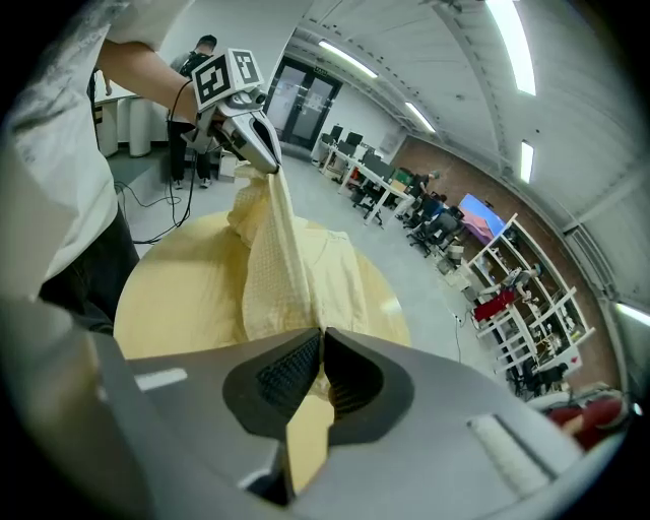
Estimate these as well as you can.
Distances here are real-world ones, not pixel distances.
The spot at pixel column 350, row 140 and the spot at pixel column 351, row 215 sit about 191 cm from each other.
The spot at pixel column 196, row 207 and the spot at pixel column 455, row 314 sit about 371 cm from each other.
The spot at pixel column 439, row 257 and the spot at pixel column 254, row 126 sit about 409 cm from each other.
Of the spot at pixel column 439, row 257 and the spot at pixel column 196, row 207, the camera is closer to the spot at pixel column 196, row 207.
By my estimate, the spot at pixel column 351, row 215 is 269 cm from the camera.
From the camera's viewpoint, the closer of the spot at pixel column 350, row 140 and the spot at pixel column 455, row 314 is the spot at pixel column 455, row 314.
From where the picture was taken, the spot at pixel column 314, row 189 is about 289 cm away.
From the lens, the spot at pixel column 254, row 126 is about 20 cm away.
